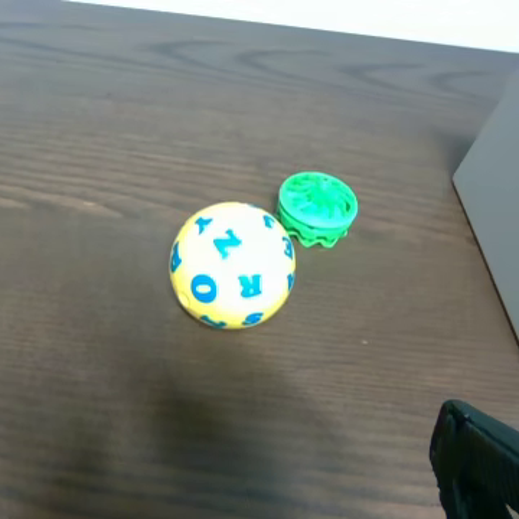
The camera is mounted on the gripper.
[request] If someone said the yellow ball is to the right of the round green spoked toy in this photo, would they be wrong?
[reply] yes
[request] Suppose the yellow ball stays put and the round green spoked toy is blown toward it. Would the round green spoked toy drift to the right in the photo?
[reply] no
